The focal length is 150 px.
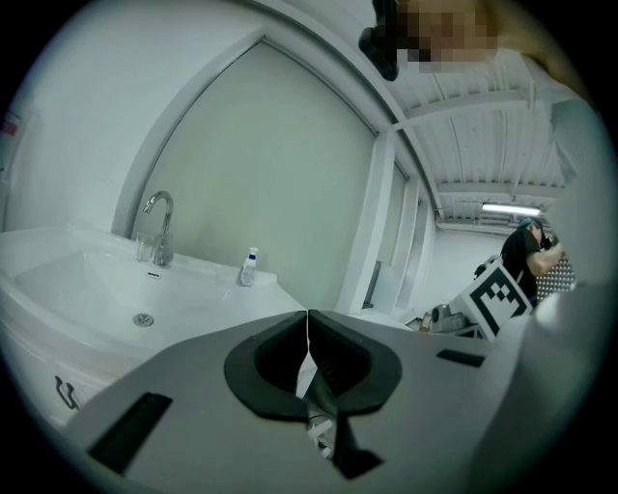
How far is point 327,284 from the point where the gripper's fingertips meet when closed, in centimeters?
108.1

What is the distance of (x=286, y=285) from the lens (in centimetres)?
93.2

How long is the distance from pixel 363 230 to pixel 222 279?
1110mm

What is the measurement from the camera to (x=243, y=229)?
73.9 centimetres

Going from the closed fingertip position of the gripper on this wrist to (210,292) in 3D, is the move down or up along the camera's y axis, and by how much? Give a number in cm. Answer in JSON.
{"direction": "down", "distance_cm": 9.1}

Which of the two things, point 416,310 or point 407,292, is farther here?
point 416,310

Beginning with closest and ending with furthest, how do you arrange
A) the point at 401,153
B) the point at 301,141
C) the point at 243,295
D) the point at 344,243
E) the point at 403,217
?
1. the point at 243,295
2. the point at 301,141
3. the point at 344,243
4. the point at 401,153
5. the point at 403,217

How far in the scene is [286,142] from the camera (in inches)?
31.29

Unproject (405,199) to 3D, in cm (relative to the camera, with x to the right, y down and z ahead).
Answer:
(140.7, -66.2, 181.9)

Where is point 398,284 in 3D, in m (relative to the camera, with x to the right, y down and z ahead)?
(1.176, 0.509, 1.674)

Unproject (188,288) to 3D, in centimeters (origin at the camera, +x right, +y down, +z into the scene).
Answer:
(-34.0, 12.7, 34.1)

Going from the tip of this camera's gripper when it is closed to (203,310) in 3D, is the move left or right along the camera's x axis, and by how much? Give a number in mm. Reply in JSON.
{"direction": "left", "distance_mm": 248}

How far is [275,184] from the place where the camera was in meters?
0.802

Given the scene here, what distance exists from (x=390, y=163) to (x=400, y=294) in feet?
6.872

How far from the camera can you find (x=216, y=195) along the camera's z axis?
638mm

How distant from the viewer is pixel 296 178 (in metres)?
0.874

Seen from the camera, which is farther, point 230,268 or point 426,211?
point 426,211

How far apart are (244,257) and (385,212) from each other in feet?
4.078

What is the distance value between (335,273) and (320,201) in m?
0.595

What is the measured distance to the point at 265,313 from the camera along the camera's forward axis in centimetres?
37.1

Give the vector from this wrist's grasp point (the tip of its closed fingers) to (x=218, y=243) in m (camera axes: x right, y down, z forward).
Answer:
(-0.460, -0.060, 0.565)

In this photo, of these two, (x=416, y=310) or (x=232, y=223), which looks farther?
(x=416, y=310)

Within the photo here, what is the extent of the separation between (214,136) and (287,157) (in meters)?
0.430

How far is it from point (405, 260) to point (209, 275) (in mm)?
2033

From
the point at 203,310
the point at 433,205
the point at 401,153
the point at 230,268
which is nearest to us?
the point at 203,310

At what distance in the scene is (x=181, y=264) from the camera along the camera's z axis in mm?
449

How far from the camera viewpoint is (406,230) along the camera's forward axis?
1.744m
